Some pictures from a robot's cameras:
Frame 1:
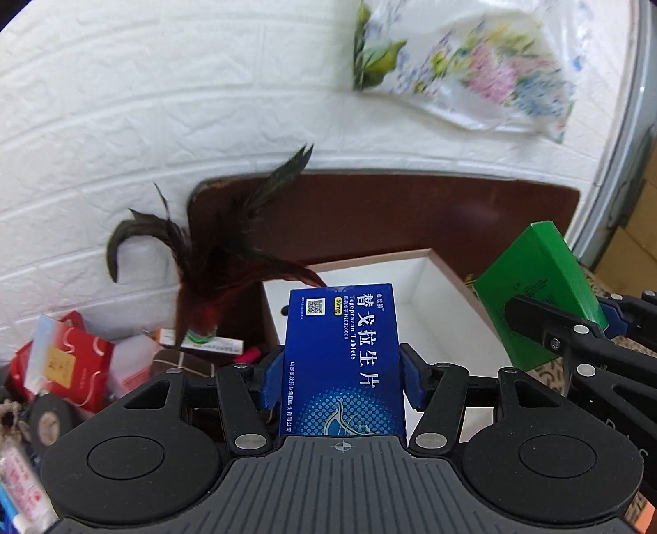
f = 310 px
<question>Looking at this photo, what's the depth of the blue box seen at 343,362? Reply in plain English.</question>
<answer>About 0.117 m from the camera.</answer>
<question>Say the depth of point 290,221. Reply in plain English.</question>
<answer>Roughly 0.340 m from the viewpoint.</answer>
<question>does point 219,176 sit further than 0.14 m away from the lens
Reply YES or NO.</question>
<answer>YES</answer>
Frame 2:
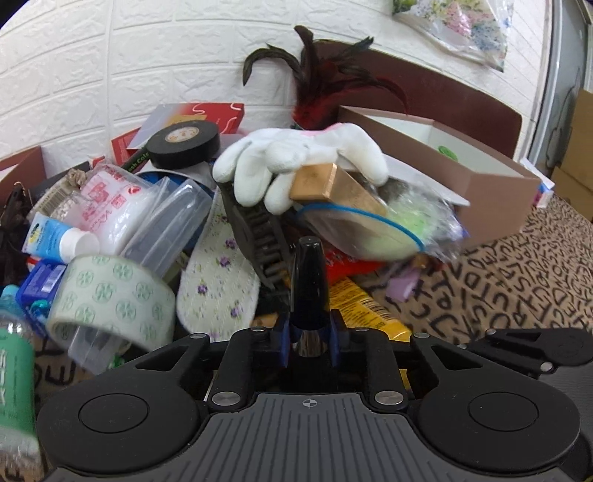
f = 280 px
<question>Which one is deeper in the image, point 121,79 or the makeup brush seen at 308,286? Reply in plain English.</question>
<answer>Point 121,79 is further away.</answer>
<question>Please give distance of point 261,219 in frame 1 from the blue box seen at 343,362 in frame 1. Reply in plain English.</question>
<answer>Close to 0.242 m.</answer>
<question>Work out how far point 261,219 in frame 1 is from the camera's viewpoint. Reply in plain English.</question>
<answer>It's roughly 0.322 m from the lens.</answer>
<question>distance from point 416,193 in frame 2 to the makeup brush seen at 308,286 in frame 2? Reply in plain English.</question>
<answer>approx 0.136 m</answer>
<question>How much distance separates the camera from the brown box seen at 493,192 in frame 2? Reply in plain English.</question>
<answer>I'd say 0.280 m.</answer>
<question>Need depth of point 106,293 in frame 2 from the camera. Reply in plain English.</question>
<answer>Looks like 0.119 m.</answer>
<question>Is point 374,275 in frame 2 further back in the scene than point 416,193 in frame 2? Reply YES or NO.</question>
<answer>YES</answer>
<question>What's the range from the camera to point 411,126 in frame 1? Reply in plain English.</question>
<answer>0.346 m or so.</answer>
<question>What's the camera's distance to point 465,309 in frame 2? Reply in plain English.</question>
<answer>Roughly 0.252 m from the viewpoint.</answer>
